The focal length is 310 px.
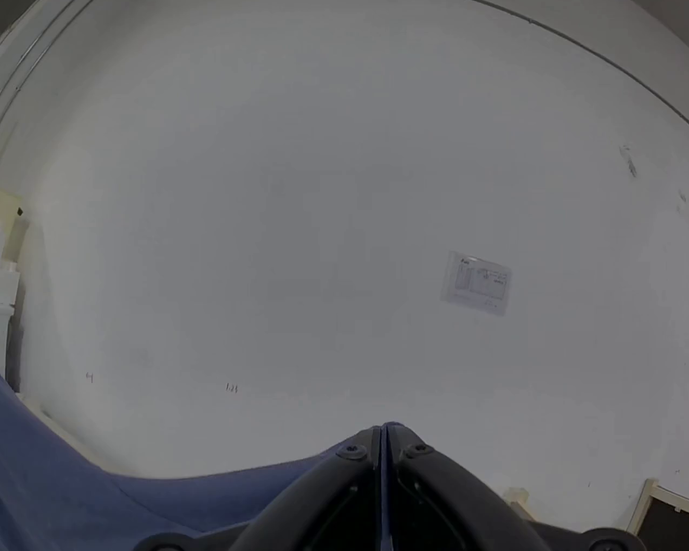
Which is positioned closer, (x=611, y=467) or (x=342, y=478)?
(x=342, y=478)

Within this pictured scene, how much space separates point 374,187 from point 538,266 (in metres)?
0.62

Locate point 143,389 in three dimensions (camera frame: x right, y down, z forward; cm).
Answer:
(-71.6, 37.5, 88.8)

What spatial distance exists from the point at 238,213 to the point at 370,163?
0.47 metres

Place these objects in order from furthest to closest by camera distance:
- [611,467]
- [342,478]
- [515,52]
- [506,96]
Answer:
[515,52]
[506,96]
[611,467]
[342,478]

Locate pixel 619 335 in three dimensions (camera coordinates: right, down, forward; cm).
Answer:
(103.9, 21.5, 83.2)

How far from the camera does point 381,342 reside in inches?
34.88

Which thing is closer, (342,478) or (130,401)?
(342,478)

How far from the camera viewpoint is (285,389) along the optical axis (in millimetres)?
872

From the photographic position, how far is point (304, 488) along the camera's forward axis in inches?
2.60

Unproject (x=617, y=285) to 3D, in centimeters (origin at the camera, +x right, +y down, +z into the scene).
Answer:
(105.1, 1.8, 87.2)

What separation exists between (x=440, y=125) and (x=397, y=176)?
287 millimetres

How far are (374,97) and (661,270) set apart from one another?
1456 mm

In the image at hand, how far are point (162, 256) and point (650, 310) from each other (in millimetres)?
1914

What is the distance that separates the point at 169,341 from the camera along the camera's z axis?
3.007 feet

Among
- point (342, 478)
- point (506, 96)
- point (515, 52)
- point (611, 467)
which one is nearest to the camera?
point (342, 478)

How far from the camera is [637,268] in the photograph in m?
0.88

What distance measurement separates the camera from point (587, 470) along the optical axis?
736 mm

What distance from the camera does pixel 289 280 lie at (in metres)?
0.93

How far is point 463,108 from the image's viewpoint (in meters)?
1.03

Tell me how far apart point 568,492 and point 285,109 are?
5.873 ft

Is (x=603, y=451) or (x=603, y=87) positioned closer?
(x=603, y=451)

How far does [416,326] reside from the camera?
0.89 m
